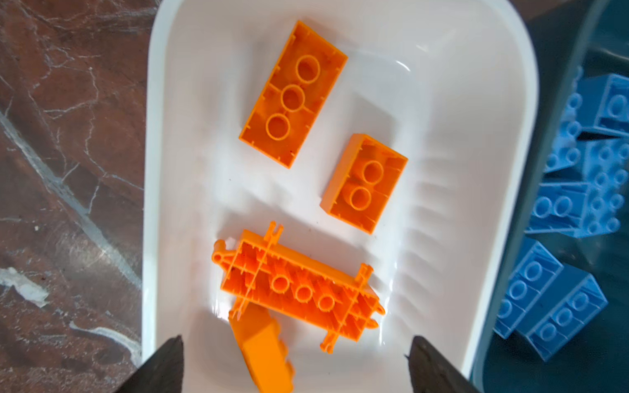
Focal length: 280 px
### In three-dimensional space, how far apart are point (401,203) and point (251,182) (meters)?
Close to 0.102 m.

### Estimate the distance from the camera to point (254,74). Report lengths in meters.
It's 0.160 m away.

### Which of these is closer to the viewer: point (482,300) or point (624,360)?
The nearer one is point (482,300).

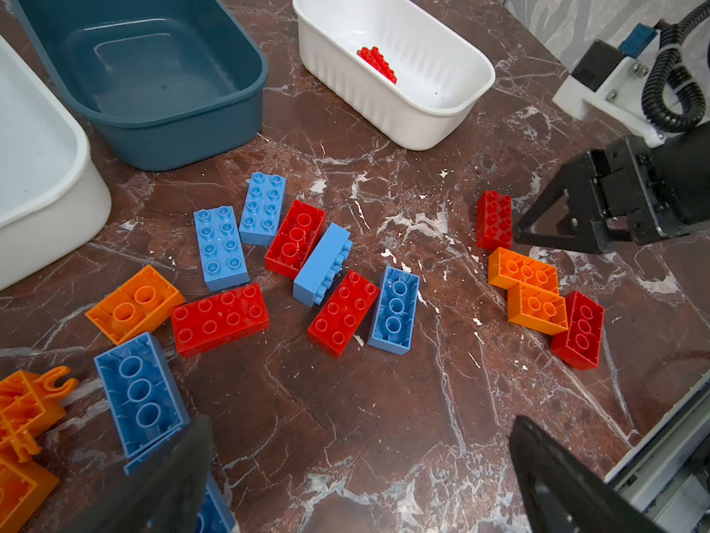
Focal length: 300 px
### In three-dimensional space, how far apart are point (344,100) and point (405,489) (meters)?
Close to 0.394 m.

### Estimate the distance from the camera to point (523,269). Report lengths in meters.
It's 0.300 m away.

### Which of these is closer to the viewer: point (378,423) or point (344,100)?
The nearer one is point (378,423).

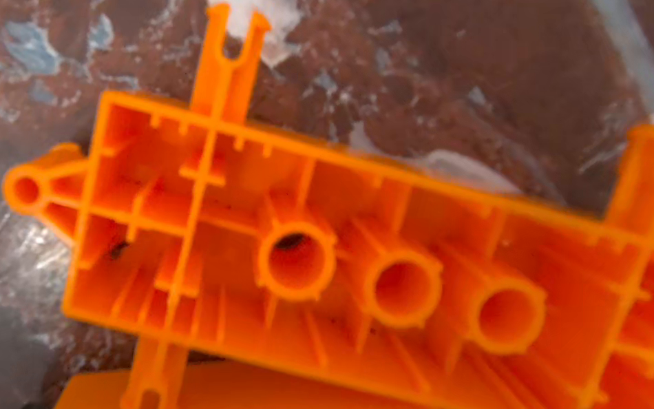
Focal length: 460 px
### In three-dimensional space, how far apart are point (134,314) and point (579,388) (meters)?
Close to 0.068 m.

### Estimate the distance from the camera to point (14,27). Report lengths in meters.
It's 0.072 m away.

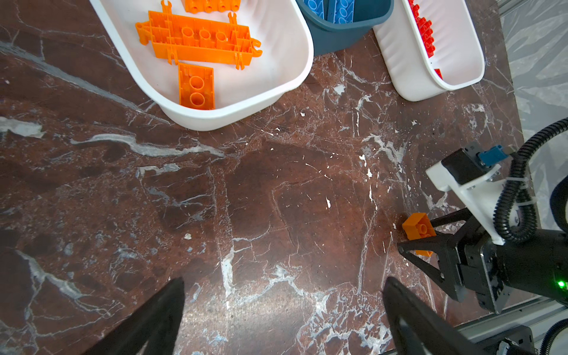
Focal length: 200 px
### In three-dimensional space, how far apart are point (398,80) and point (319,202) (meters)?
Close to 0.234 m.

### Estimate the distance from the camera to point (398,80). Report lengths in meters.
It's 0.320 m away.

